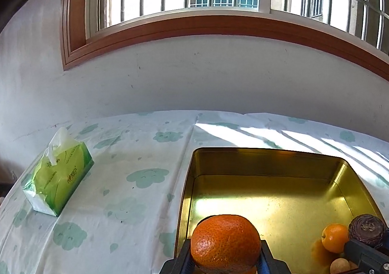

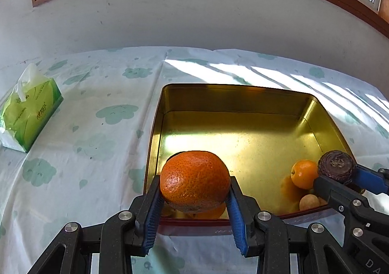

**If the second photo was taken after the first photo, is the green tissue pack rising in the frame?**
Yes.

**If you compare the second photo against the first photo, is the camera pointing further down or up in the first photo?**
Up.

